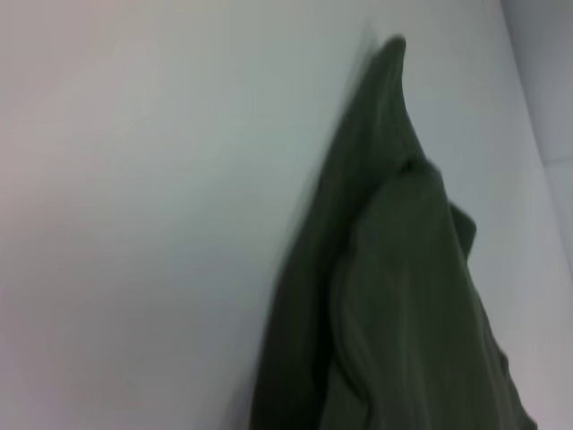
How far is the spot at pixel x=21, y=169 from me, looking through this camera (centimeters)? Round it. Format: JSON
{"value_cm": 10}
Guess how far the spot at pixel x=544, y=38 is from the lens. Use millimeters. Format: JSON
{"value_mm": 811}
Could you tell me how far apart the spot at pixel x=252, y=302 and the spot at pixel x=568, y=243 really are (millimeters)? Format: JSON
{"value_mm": 1018}
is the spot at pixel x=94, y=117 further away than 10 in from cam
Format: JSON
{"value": false}
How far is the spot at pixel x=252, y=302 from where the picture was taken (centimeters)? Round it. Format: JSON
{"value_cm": 16}
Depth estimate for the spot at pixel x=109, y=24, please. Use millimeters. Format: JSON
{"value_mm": 130}
